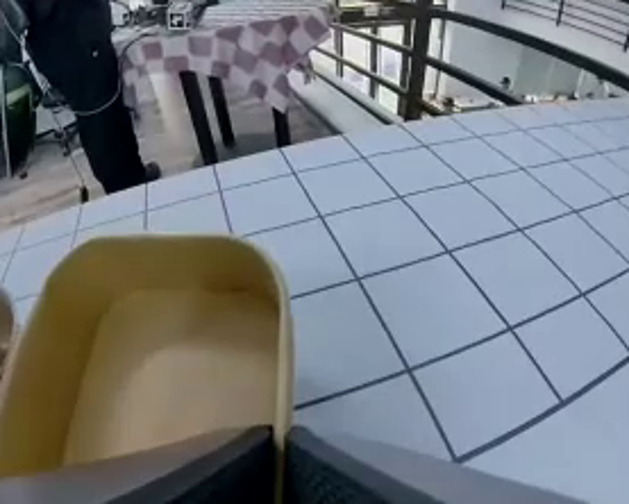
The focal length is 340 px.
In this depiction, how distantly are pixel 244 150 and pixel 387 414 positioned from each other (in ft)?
6.215

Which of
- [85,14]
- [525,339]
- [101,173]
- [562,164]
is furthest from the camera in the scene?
[101,173]

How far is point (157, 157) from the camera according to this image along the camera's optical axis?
1.944 metres

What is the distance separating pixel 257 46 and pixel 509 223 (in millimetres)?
1091

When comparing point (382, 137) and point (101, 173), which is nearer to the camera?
point (382, 137)

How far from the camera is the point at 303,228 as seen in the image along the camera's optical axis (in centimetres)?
25.6

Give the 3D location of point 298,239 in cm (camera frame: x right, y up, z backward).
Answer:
(-1.1, 0.9, -24.8)

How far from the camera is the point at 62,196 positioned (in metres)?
1.757

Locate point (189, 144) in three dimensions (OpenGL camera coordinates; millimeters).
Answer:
(-773, 681, -2029)

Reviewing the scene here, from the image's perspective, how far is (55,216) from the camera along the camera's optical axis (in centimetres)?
29.2

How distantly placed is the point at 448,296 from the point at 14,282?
33.7cm

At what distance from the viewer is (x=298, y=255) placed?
0.237 meters

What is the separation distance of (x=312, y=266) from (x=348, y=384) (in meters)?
0.085

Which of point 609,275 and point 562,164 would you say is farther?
point 562,164

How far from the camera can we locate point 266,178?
1.004 ft

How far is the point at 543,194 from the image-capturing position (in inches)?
10.85

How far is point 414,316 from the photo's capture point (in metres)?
0.197

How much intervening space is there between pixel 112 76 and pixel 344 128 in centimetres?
117.3

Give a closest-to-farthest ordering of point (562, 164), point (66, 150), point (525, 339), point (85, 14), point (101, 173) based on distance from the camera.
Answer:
point (525, 339) < point (562, 164) < point (85, 14) < point (101, 173) < point (66, 150)

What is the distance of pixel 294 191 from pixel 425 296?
5.58 inches

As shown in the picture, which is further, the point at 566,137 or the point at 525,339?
the point at 566,137

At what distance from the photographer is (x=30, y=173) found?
2047 mm

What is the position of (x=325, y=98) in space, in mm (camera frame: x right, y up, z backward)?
(80, 979, -2114)
